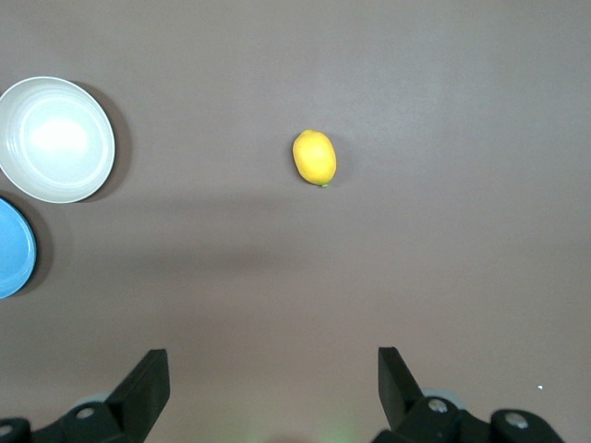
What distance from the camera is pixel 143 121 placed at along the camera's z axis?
1.897 ft

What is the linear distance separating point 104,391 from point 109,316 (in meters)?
0.153

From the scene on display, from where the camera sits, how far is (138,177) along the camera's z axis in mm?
595

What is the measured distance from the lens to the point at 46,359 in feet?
2.146

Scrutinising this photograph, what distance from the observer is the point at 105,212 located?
0.606m

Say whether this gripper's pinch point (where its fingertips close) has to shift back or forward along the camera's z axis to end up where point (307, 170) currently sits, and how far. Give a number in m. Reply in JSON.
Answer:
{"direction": "forward", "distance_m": 0.382}

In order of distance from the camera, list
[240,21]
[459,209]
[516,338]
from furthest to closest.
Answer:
[516,338] → [459,209] → [240,21]

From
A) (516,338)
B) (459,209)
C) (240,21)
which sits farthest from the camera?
(516,338)

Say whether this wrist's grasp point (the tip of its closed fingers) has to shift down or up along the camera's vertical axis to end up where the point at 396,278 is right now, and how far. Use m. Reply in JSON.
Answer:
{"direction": "down", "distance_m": 0.036}

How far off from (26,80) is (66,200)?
0.620 ft

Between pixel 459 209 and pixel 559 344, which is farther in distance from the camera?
pixel 559 344

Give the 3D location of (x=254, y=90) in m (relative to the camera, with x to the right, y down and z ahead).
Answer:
(-0.069, -0.211, 0.568)

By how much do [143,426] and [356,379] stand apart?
1.938 ft

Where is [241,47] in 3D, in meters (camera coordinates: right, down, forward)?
(-0.088, -0.275, 0.557)

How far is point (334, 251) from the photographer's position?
0.611 meters

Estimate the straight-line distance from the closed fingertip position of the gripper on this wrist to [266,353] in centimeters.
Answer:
51.4

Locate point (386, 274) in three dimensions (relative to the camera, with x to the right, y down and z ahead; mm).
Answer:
(153, 89, 617)

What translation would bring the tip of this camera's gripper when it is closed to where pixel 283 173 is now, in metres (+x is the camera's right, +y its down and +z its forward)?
(-0.013, -0.141, 0.427)

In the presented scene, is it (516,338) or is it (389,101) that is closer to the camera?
(389,101)

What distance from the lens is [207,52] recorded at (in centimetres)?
55.8

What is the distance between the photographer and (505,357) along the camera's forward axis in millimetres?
641

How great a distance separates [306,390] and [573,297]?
1.649ft

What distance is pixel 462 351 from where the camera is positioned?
2.097 feet

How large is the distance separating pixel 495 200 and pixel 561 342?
294 mm

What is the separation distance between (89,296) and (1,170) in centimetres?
25.8

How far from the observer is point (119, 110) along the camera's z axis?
576 millimetres

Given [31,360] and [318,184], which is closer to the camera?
[318,184]
